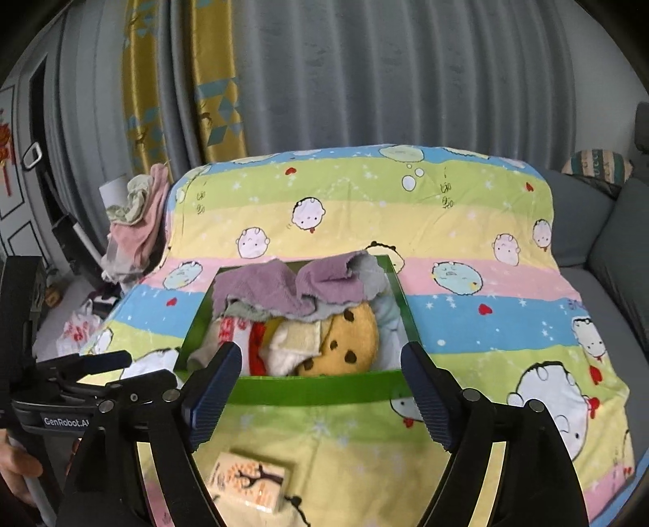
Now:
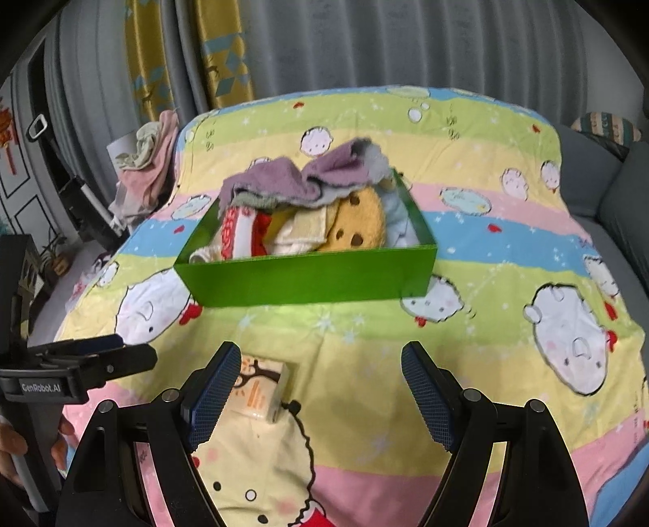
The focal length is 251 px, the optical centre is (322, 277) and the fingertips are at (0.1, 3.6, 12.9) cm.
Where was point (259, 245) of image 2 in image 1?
[256, 358]
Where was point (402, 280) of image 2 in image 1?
[391, 385]
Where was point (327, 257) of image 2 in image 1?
[321, 380]
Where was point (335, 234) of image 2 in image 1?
[329, 344]
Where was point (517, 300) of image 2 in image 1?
[502, 390]
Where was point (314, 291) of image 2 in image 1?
[310, 399]
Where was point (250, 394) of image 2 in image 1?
[258, 495]
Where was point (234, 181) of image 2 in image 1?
[228, 288]
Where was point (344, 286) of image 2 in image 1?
[338, 394]
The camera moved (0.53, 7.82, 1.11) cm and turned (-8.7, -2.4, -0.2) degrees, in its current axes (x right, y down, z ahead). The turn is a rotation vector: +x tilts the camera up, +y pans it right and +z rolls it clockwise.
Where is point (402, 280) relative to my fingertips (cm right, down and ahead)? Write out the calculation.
In image 1: (391, 385)
Lens distortion: too large to triangulate
Depth by eye ~ 23.9 cm
Right of the camera ~ 8.0 cm
Down from the camera ~ 0.3 cm
Offset = (right, down, depth) - fingertips = (8.0, 0.3, 23.9) - (0.1, 3.6, 12.9) = (7.9, -3.3, 11.0) cm
Would the fingertips close on that exact spot? no
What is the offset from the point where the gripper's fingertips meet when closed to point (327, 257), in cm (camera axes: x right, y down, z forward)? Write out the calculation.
In image 1: (321, 380)
Lens distortion: too large to triangulate
Depth by eye ~ 21.8 cm
Right of the camera = (x - centre x) * depth / focal length = (327 - 322) * 21.8 / 251 = 0.4 cm
Down from the camera = (y - centre y) * depth / focal length = (257 - 277) * 21.8 / 251 = -1.7 cm
Offset = (right, down, depth) - fingertips = (0.4, -1.7, 21.8) - (0.1, 3.6, 12.9) = (0.3, -5.3, 8.9) cm
Would the fingertips close on that exact spot? no
